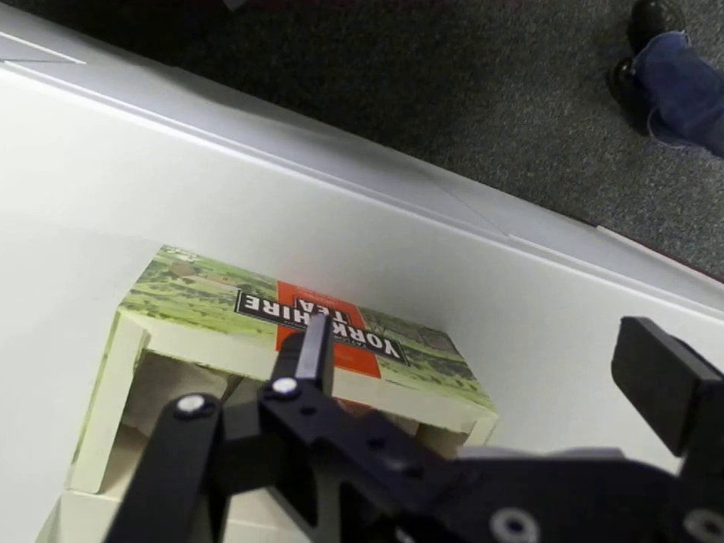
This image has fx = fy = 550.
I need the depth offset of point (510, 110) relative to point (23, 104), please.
113 cm
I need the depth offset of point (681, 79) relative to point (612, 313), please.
75 cm
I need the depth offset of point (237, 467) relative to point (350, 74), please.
-129 cm
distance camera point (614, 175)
162 cm
